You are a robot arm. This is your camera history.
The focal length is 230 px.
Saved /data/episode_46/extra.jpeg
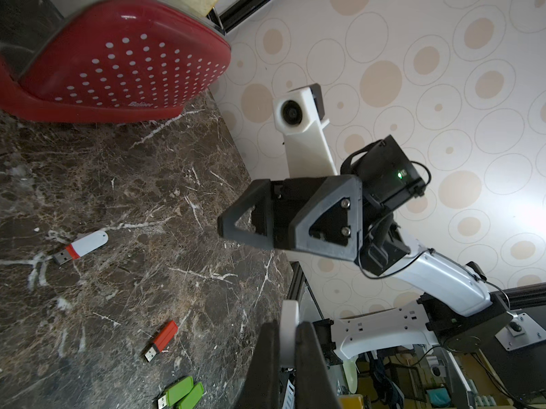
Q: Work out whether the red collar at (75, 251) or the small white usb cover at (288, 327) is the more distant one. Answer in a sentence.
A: The farther one is the red collar.
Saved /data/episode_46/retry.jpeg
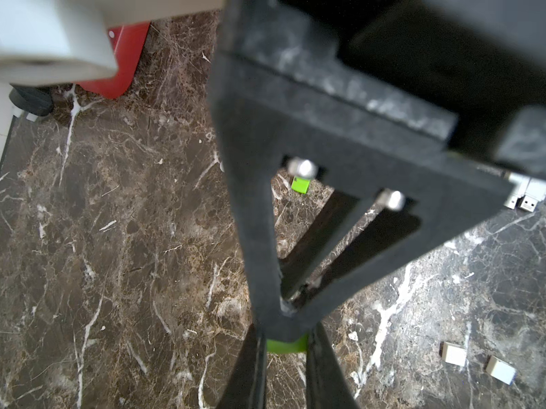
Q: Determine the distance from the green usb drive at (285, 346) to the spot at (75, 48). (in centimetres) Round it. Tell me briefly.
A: Somewhere around 11cm.
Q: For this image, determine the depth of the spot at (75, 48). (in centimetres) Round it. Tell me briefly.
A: 6cm or so.
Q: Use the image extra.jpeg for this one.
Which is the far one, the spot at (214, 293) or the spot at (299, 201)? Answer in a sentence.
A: That would be the spot at (214, 293).
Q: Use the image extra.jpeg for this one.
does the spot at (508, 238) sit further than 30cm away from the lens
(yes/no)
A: yes
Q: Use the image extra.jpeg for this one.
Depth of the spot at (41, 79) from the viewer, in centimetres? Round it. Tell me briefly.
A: Around 24cm.
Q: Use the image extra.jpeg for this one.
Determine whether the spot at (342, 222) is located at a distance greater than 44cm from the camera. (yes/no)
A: no
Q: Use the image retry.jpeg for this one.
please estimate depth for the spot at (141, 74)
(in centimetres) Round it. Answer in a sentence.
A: It's 32cm away.
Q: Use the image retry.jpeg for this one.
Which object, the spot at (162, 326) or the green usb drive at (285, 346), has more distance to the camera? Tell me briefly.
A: Probably the spot at (162, 326).
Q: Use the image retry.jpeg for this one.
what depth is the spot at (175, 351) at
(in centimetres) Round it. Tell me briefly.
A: About 28cm.
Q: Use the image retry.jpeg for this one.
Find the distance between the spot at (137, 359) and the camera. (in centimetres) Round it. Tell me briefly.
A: Roughly 29cm.
